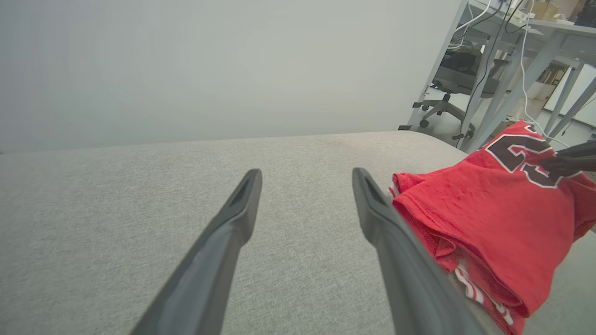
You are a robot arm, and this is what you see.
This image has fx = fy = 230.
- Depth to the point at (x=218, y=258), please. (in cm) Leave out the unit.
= 7
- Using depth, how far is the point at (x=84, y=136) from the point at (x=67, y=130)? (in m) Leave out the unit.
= 0.03
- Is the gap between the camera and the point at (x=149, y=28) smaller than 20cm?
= No.
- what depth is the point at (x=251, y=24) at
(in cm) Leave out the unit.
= 48
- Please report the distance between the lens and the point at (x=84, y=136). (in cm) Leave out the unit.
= 48
